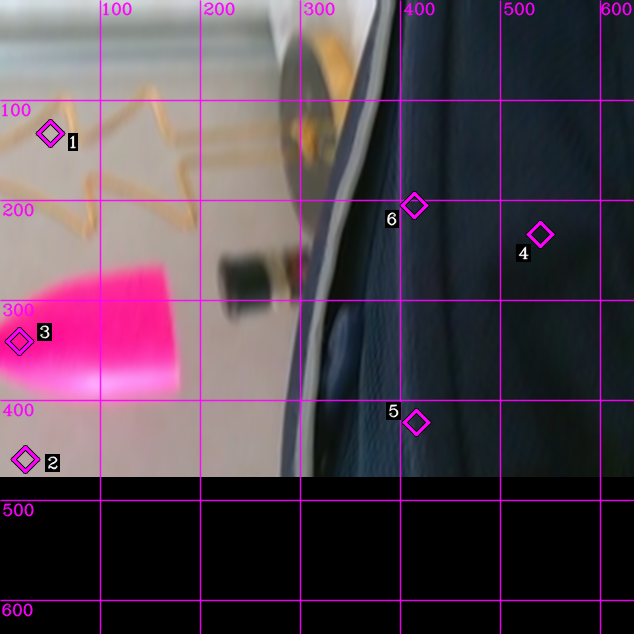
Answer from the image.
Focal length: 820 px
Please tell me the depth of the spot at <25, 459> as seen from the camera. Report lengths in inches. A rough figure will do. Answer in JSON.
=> {"result_in": 27}
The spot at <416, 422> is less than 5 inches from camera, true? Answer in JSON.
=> {"result": true}
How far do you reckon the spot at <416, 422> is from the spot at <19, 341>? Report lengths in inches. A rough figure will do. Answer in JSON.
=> {"result_in": 19}
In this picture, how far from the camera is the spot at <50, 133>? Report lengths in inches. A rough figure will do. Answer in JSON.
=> {"result_in": 30}
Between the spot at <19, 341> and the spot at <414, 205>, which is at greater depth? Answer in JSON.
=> {"result": "spot at <19, 341>"}
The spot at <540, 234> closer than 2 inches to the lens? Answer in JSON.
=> {"result": false}
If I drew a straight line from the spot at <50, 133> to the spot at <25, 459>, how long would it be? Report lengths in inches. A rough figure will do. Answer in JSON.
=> {"result_in": 11}
